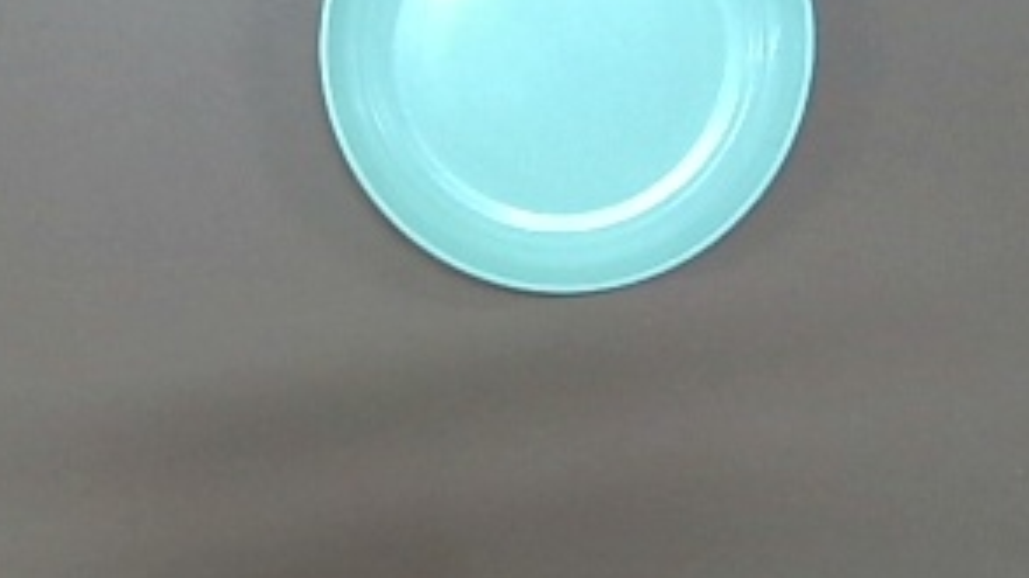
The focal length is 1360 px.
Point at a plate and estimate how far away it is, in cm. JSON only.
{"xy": [565, 15], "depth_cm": 56.0}
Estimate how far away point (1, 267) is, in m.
0.578
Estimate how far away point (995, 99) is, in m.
0.571
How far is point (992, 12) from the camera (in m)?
0.566
